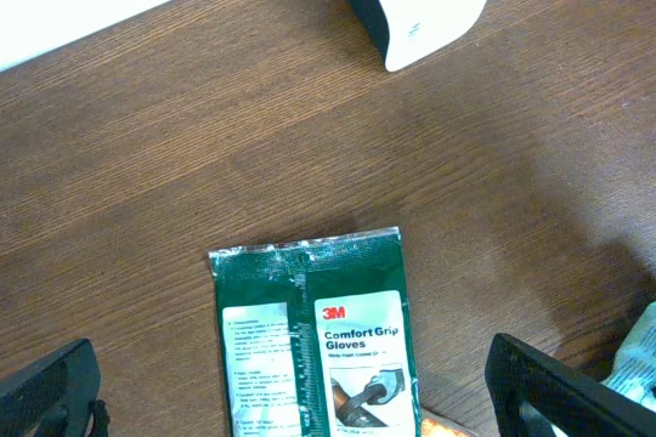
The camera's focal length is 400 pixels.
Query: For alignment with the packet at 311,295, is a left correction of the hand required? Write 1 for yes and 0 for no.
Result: 0
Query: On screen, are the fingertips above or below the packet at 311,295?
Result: below
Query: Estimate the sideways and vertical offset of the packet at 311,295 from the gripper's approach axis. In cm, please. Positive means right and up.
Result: (1, -10)
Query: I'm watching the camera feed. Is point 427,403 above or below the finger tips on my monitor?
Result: below
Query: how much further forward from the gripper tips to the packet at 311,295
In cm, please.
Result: 16
